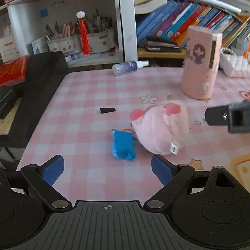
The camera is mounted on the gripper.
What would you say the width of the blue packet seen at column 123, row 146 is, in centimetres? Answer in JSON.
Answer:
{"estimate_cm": 3.2}
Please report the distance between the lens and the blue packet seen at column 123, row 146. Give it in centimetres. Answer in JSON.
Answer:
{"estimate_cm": 24.1}
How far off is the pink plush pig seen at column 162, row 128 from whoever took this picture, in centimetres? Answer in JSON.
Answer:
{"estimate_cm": 20.4}
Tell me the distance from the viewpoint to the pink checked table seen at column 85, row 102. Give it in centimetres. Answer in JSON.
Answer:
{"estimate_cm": 38.0}
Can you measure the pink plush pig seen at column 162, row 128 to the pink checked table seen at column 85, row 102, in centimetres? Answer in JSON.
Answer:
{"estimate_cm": 22.1}
